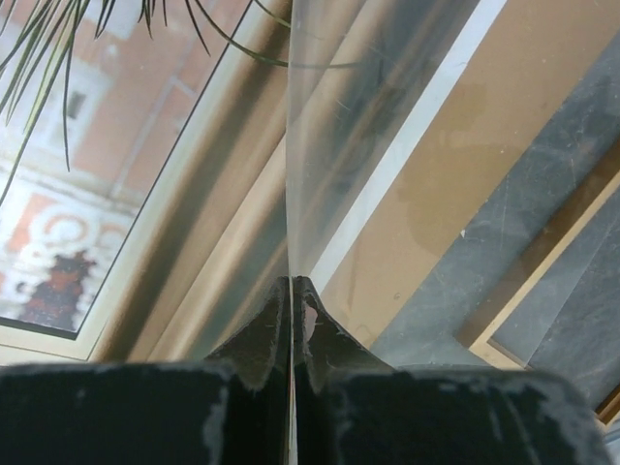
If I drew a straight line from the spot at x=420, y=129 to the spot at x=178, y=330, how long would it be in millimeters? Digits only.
196
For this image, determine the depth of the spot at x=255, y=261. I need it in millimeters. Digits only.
255
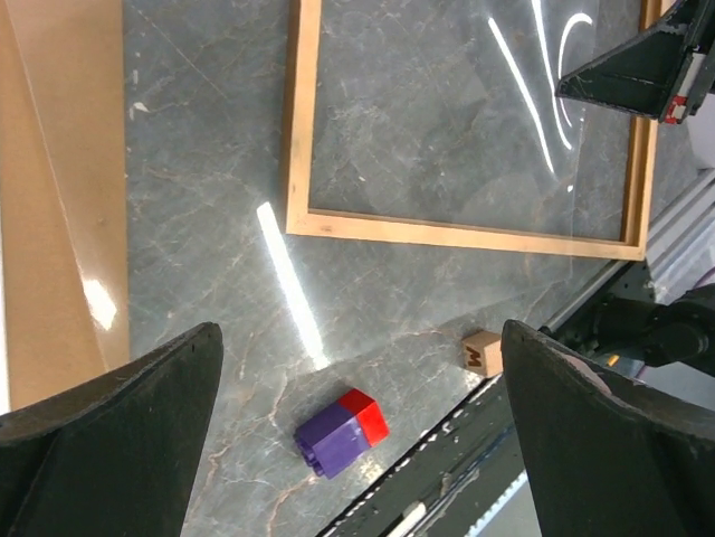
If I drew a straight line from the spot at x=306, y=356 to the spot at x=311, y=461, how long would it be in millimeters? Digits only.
75
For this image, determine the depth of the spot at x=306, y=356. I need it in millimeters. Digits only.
360
